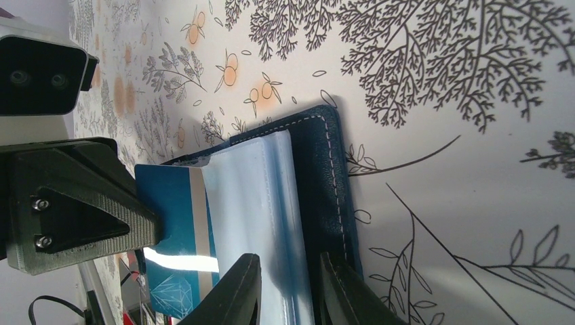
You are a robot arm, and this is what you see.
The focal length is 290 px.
Lining up the fingers on the card holder near x=318, y=152 means moving them 7 mm to the right and 34 mm up.
To be level with the card holder near x=318, y=152, the gripper must still advance 17 mm.
